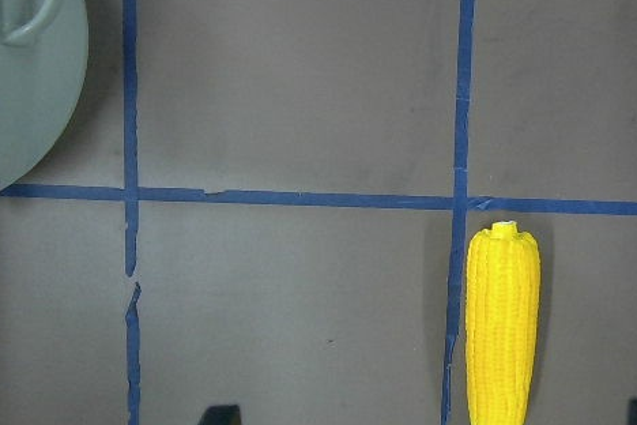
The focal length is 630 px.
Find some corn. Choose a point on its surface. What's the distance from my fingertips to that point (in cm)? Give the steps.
Where the fingertips would meet: pixel (431, 416), depth ≈ 16.0 cm
Corn: pixel (504, 275), depth ≈ 42.5 cm
Ahead = object depth - fingertip depth = 42.5 - 16.0 = 26.5 cm
Right of the fingertips ≈ 6.9 cm
Down from the fingertips ≈ 0.1 cm
Distance = sqrt(ahead^2 + right^2 + down^2) = sqrt(26.5^2 + 6.9^2 + 0.1^2) = 27.4 cm
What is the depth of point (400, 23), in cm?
44.9
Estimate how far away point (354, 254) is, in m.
0.470
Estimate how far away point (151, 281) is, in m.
0.475
